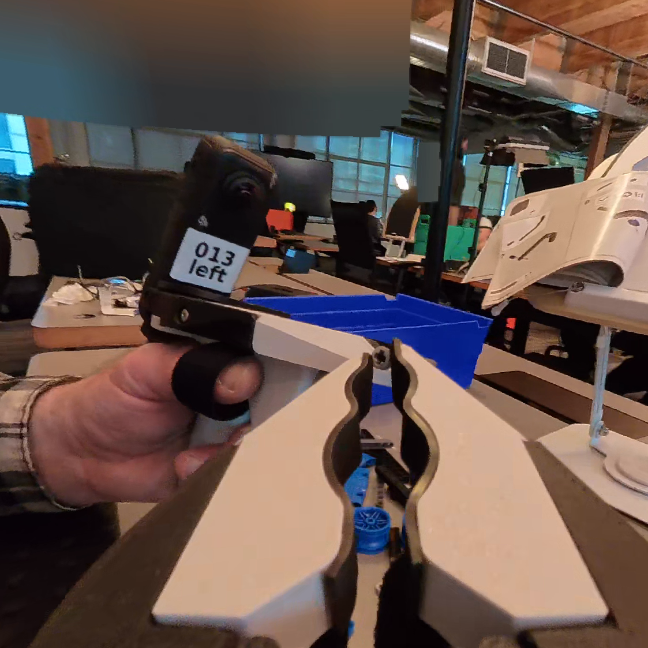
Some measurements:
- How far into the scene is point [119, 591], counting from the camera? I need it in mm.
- Depth: 65mm.
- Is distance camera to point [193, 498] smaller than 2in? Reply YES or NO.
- NO
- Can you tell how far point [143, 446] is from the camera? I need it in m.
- Estimated at 0.251m.
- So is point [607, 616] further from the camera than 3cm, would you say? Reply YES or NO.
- YES
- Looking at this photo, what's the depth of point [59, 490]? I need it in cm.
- About 27.1cm.
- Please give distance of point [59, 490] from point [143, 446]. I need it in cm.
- I get 6.5cm.
